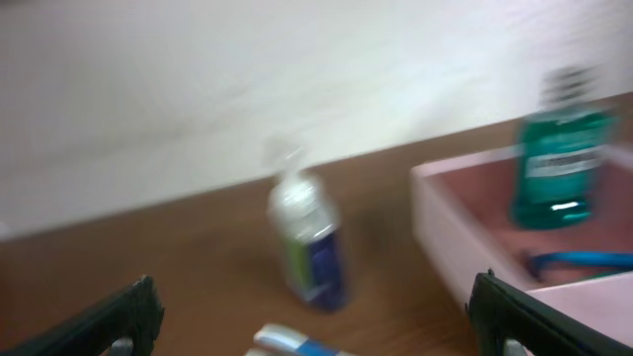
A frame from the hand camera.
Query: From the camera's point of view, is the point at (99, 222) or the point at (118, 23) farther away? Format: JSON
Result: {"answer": "point at (99, 222)"}
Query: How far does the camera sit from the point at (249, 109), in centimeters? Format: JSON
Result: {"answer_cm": 58.4}
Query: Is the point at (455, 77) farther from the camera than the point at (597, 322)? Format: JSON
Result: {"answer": true}
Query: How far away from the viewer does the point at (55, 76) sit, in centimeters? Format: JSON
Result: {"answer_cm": 51.4}
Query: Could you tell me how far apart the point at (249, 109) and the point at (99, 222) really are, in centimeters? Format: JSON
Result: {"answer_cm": 36.1}
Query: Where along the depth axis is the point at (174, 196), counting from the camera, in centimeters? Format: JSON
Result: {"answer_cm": 63.3}
